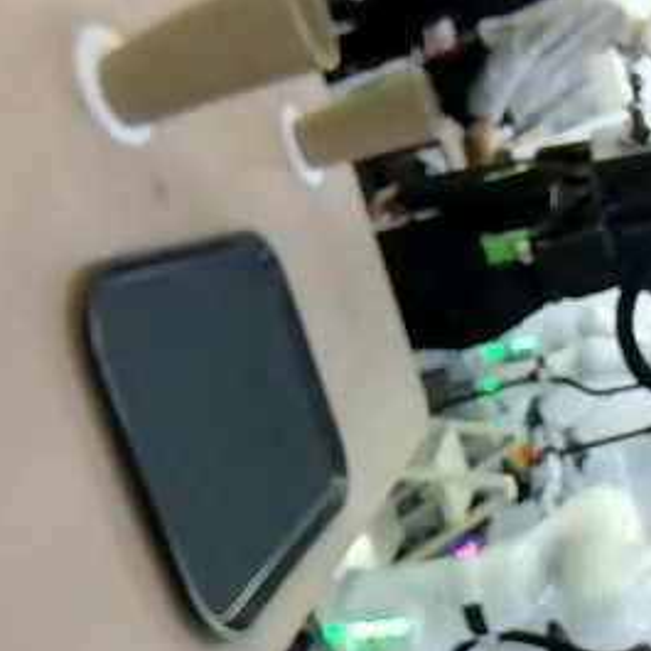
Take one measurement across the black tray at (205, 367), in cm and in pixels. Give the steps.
Actual span ≈ 26.0 cm
Edge pixels: (165, 255), (278, 585)
Span in the image = √((278 − 165)² + (585 − 255)²) = 349 px
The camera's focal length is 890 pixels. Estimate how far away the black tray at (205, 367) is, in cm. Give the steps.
Depth = focal length × actual span ÷ span in the image = 890 × 26.0 ÷ 349 = 66.3 cm
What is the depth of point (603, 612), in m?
1.007
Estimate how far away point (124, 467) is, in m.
0.520
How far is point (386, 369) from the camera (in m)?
1.102
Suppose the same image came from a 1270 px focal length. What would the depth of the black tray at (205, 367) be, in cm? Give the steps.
Depth = focal length × actual span ÷ span in the image = 1270 × 26.0 ÷ 349 = 94.6 cm
